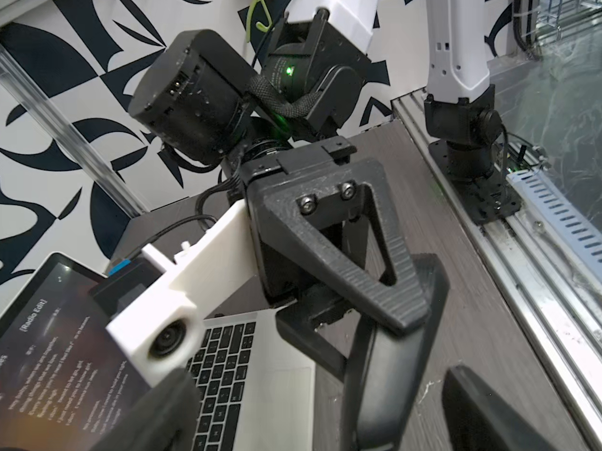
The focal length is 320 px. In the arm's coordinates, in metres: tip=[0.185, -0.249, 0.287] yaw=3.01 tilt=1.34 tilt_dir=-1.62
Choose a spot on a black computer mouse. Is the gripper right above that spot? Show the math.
Black computer mouse: at (387, 377)
Spot straight below the gripper: (337, 411)
Offset right in the picture ≈ 0.018 m
Offset up in the picture ≈ 0.006 m
Picture right, in the arm's axes = (cos(yaw), sin(yaw)) = (cos(3.01), sin(3.01)) = (-0.991, 0.131)
Picture up, in the arm's axes = (-sin(yaw), cos(yaw)) = (-0.131, -0.991)
Move = offset right * picture right + offset up * picture up = 0.018 * (-0.991, 0.131) + 0.006 * (-0.131, -0.991) = (-0.019, -0.004) m
New position = tip + move = (0.185, -0.249) + (-0.019, -0.004) = (0.166, -0.253) m
Distance to move = sqrt((-0.019)^2 + (-0.004)^2) = 0.019 m
Lined up (within 0.02 m)? 0.019 < 0.02, so yes
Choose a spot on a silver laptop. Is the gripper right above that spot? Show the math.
Silver laptop: at (258, 401)
Spot straight below the gripper: (337, 411)
Offset right in the picture ≈ -0.175 m
Offset up in the picture ≈ 0.105 m
Picture right, in the arm's axes = (cos(yaw), sin(yaw)) = (cos(3.01), sin(3.01)) = (-0.991, 0.131)
Picture up, in the arm's axes = (-sin(yaw), cos(yaw)) = (-0.131, -0.991)
Move = offset right * picture right + offset up * picture up = -0.175 * (-0.991, 0.131) + 0.105 * (-0.131, -0.991) = (0.160, -0.127) m
New position = tip + move = (0.185, -0.249) + (0.160, -0.127) = (0.345, -0.376) m
Distance to move = sqrt(0.160^2 + (-0.127)^2) = 0.204 m
Lined up (within 0.02 m)? 0.204 >= 0.02, so no
